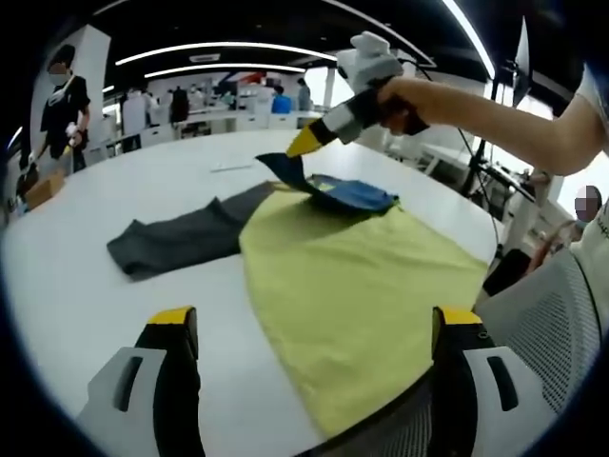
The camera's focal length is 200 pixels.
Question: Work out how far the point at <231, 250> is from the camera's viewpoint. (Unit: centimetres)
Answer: 25.2 cm

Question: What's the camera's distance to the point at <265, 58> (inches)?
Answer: 169.8 in

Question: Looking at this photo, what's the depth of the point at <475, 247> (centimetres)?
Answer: 32.5 cm

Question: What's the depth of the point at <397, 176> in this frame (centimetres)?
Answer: 60.4 cm

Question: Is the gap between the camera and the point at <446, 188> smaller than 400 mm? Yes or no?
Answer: no

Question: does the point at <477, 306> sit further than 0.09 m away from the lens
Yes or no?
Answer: yes

